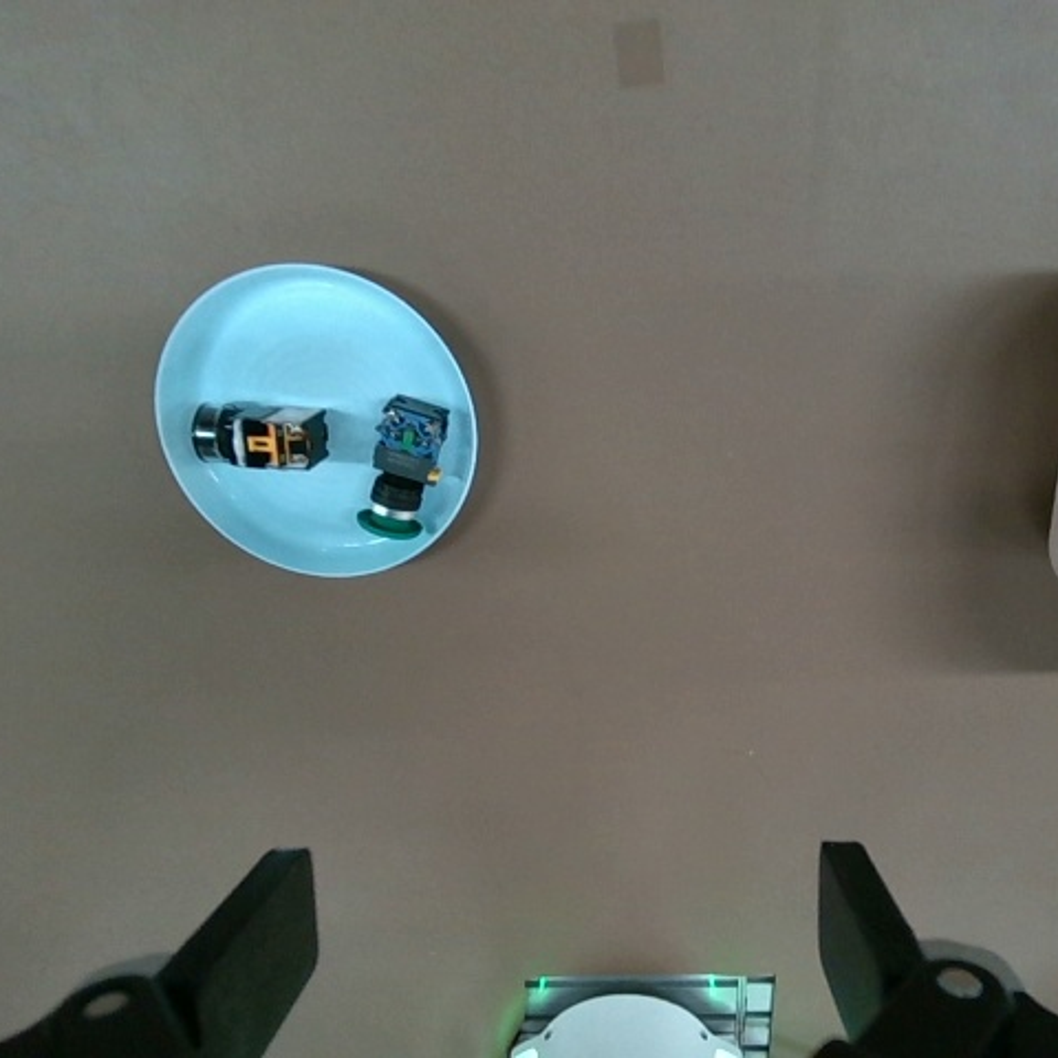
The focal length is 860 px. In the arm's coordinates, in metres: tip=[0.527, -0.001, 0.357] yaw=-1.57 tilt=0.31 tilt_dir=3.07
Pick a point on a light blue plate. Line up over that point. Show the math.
Light blue plate: at (303, 336)
Spot straight below the gripper: (620, 404)
Gap right in the image: about -0.181 m
Gap up in the image: about 0.043 m
Image right, in the arm's axes = (cos(yaw), sin(yaw)) = (cos(-1.57), sin(-1.57)) = (0.001, -1.000)
Image up, in the arm's axes = (-sin(yaw), cos(yaw)) = (1.000, 0.001)
Move = gap right * image right + gap up * image up = -0.181 * (0.001, -1.000) + 0.043 * (1.000, 0.001) = (0.043, 0.181) m
New position = tip + move = (0.527, -0.001) + (0.043, 0.181) = (0.570, 0.180) m
Distance to move = sqrt(0.043^2 + 0.181^2) = 0.186 m
Lined up to begin with (within 0.02 m)? 0.186 >= 0.02, so no
